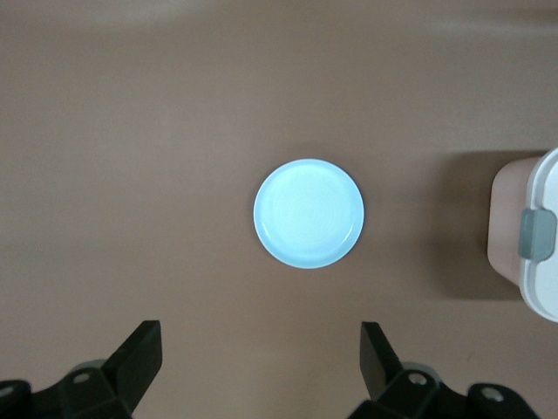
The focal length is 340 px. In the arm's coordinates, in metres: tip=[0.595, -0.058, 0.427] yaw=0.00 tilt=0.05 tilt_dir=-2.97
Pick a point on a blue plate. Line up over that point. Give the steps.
Blue plate: pixel (309, 214)
Going straight down, the gripper lands at: (289, 225)
Offset right in the image ~ 0.036 m
Offset up in the image ~ 0.018 m
Image right, in the arm's axes = (cos(yaw), sin(yaw)) = (cos(0.00), sin(0.00)) = (1.000, 0.000)
Image up, in the arm's axes = (-sin(yaw), cos(yaw)) = (0.000, 1.000)
Move = offset right * image right + offset up * image up = 0.036 * (1.000, 0.000) + 0.018 * (0.000, 1.000) = (0.036, 0.018) m
New position = tip + move = (0.595, -0.058) + (0.036, 0.018) = (0.631, -0.040) m
Length of the move = sqrt(0.036**2 + 0.018**2) = 0.040 m
Lined up already (within 0.02 m)? 0.040 >= 0.02, so no
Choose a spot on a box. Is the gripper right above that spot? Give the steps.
Box: pixel (545, 263)
Going straight down, the gripper lands at: (289, 225)
Offset right in the image ~ 0.330 m
Offset up in the image ~ -0.035 m
Image right, in the arm's axes = (cos(yaw), sin(yaw)) = (cos(0.00), sin(0.00)) = (1.000, 0.000)
Image up, in the arm's axes = (-sin(yaw), cos(yaw)) = (0.000, 1.000)
Move = offset right * image right + offset up * image up = 0.330 * (1.000, 0.000) + (-0.035) * (0.000, 1.000) = (0.330, -0.035) m
New position = tip + move = (0.595, -0.058) + (0.330, -0.035) = (0.925, -0.093) m
Length of the move = sqrt(0.330**2 + (-0.035)**2) = 0.332 m
Lined up (within 0.02 m)? 0.332 >= 0.02, so no
